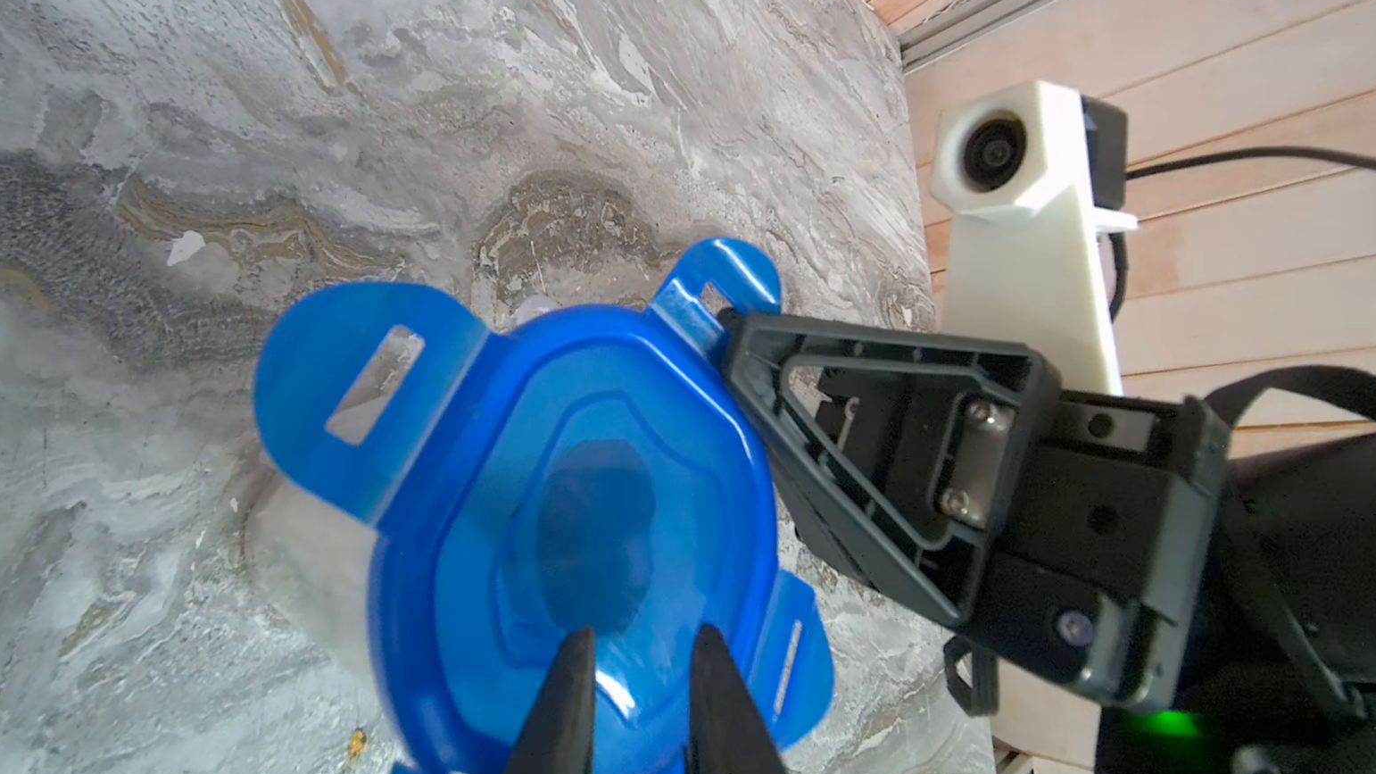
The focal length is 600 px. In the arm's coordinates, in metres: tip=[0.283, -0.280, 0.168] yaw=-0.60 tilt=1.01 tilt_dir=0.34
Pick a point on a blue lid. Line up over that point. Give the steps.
Blue lid: pixel (522, 540)
Where the gripper would land: (614, 647)
Offset right in the picture ≈ -0.016 m
Offset up in the picture ≈ 0.017 m
Picture right, in the arm's axes = (cos(yaw), sin(yaw)) = (cos(-0.60), sin(-0.60)) = (0.825, -0.565)
Picture up, in the arm's axes = (-sin(yaw), cos(yaw)) = (0.565, 0.825)
Move = offset right × picture right + offset up × picture up = -0.016 × (0.825, -0.565) + 0.017 × (0.565, 0.825) = (-0.004, 0.023) m
New position = tip + move = (0.283, -0.280) + (-0.004, 0.023) = (0.279, -0.257) m
Length of the move = √((-0.004)² + 0.023²) = 0.023 m
Lined up before the move (within 0.02 m)? 0.023 ≥ 0.02, so no
